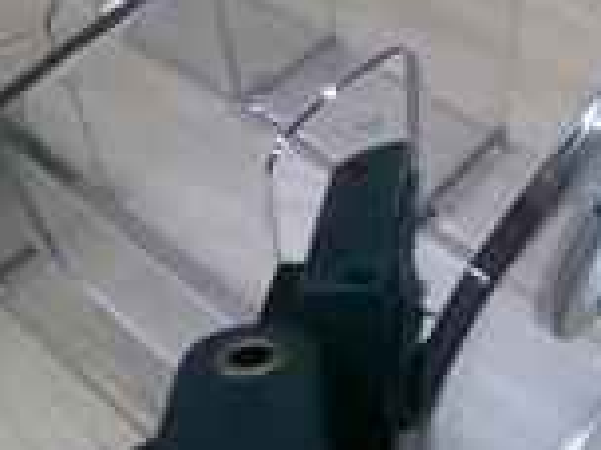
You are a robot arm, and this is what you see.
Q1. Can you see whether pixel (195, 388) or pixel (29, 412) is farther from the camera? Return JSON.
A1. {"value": "pixel (29, 412)"}

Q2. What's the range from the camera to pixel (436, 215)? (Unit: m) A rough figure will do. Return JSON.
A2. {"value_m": 0.27}

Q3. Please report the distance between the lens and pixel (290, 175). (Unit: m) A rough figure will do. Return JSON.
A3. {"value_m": 0.28}

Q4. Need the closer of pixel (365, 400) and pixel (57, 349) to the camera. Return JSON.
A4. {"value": "pixel (365, 400)"}

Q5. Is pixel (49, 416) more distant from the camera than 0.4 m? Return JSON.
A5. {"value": false}

